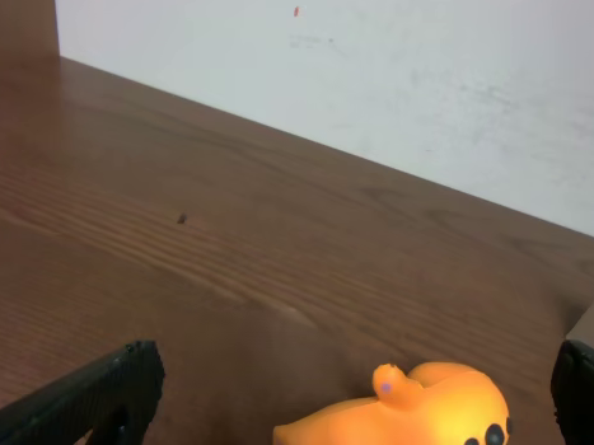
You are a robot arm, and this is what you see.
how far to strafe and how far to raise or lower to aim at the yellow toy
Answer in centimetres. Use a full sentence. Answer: For the TCP to aim directly at the yellow toy, the required in-plane correction is 4.5cm right and 10.7cm down.
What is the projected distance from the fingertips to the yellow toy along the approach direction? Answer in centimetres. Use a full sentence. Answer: The along-axis distance from the fingertips to the yellow toy works out to 7.5cm.
